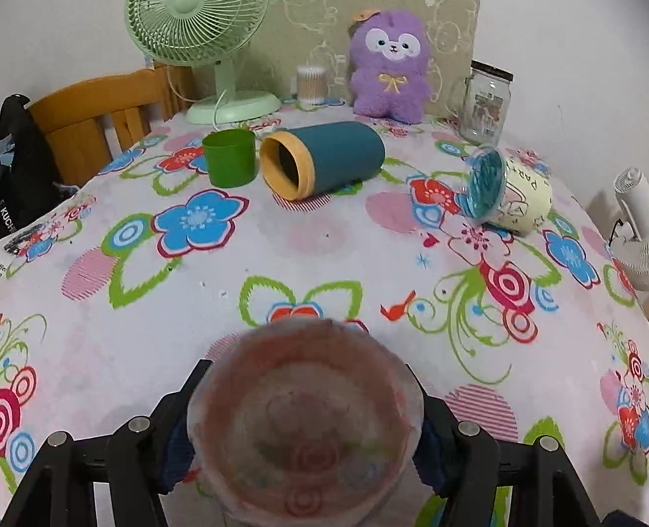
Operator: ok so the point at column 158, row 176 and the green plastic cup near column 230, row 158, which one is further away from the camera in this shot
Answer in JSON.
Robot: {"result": "point at column 158, row 176"}
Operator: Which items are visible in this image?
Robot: Visible items include a green fan, a purple plush toy, a green cup, a blue and orange tumbler lying on its side, a yellowish mug on its side, a glass jar with a handle, a wooden chair and a pinkish container in a gripper.
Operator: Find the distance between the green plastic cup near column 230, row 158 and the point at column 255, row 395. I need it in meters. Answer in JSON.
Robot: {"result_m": 0.237}
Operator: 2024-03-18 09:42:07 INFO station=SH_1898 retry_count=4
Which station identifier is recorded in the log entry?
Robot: The recorded station identifier is SH_1898.
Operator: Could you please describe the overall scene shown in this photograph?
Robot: The photograph shows a table covered with a white cloth bearing a colourful floral pattern, with several cups, a glass jar and a purple plush toy placed upon it. A green fan stands near the back beside a wooden chair. In the foreground, black gripper jaws hold a translucent, pinkish round container.
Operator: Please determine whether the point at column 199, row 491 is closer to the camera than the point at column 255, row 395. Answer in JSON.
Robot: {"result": false}
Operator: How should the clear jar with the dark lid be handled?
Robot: Gently, with a steady, moderate grip.
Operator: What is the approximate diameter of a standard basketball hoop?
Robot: About 46 centimetres (18 inches).
